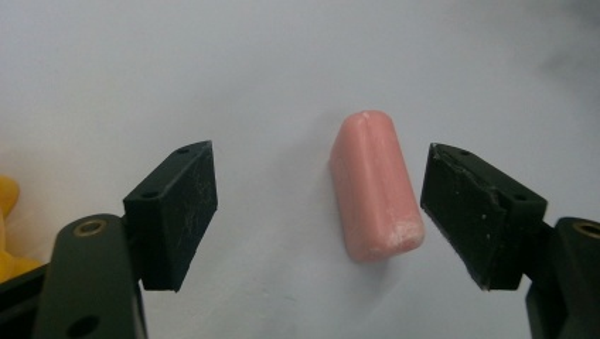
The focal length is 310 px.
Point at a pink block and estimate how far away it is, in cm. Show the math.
Location: (375, 191)
Endpoints: (350, 116), (390, 256)
Apparent span = sqrt((390 - 350)^2 + (256 - 116)^2) = 146 px
Physical span: about 7.6 cm
Depth = focal length * physical span / apparent span = 310 * 7.6 / 146 = 16.1 cm
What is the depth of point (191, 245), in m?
0.088
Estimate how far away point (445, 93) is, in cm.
24.4
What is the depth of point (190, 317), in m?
0.170
